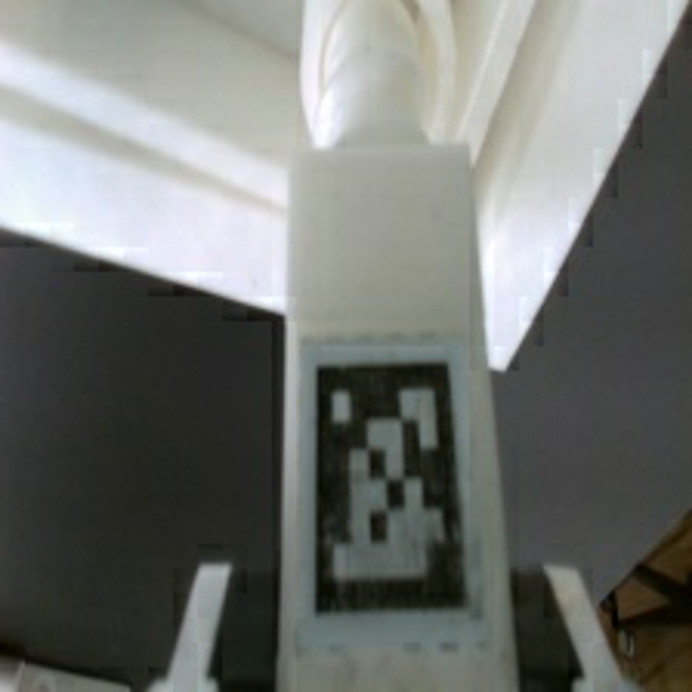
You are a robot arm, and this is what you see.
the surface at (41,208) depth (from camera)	12 centimetres
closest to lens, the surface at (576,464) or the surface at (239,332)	the surface at (239,332)
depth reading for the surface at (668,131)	14 centimetres
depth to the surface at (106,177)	12 centimetres
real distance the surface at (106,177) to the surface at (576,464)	20 centimetres
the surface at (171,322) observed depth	18 centimetres
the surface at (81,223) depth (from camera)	12 centimetres
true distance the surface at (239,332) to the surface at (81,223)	7 centimetres
